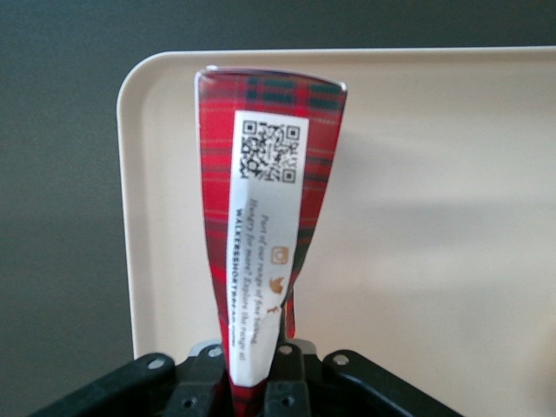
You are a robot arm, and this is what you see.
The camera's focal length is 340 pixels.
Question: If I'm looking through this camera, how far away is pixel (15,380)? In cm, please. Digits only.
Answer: 22.7

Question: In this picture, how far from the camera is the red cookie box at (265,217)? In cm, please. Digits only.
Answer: 8.6

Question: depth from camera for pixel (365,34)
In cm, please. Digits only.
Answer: 20.6

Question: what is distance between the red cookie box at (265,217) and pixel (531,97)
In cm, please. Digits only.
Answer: 21.7

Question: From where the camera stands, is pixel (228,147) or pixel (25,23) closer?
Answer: pixel (228,147)

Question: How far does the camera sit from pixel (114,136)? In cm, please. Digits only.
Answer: 21.0

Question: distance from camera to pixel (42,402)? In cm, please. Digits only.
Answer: 23.0

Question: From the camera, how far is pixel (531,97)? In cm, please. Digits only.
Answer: 21.1

